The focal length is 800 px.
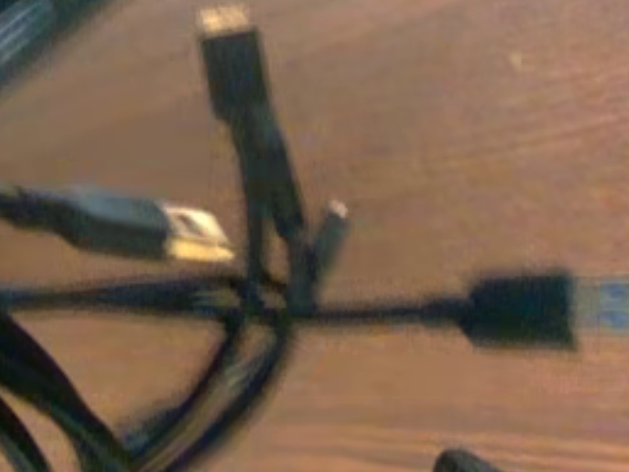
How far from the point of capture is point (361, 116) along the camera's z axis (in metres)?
0.481

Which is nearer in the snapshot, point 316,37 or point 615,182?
point 615,182

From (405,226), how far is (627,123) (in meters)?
0.112

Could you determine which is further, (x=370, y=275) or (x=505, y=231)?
(x=370, y=275)

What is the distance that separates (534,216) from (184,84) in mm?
272

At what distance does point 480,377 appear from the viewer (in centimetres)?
40.1

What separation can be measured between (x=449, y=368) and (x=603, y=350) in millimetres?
67

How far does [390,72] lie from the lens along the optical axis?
48.0cm

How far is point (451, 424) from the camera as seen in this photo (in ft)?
1.319

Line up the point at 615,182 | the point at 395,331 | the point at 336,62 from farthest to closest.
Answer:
1. the point at 336,62
2. the point at 395,331
3. the point at 615,182

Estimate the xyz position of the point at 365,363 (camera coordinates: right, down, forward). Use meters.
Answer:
(0.024, 0.066, 0.433)

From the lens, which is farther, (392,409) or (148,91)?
(148,91)

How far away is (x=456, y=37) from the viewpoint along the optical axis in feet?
1.516

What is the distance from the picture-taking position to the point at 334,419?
1.421 feet

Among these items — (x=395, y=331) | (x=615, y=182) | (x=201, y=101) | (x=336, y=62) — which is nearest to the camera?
(x=615, y=182)

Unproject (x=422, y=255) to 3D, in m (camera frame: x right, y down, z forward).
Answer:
(0.053, 0.010, 0.434)

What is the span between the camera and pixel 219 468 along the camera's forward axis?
0.460 meters

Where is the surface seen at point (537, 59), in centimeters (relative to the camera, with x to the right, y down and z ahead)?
(10.9, -8.9, 43.4)

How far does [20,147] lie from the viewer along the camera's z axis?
66.4 cm

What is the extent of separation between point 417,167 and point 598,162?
0.289 ft

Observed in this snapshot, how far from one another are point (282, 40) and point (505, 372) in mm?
258

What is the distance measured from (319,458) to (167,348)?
13.0 cm

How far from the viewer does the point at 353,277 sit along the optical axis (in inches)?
17.83
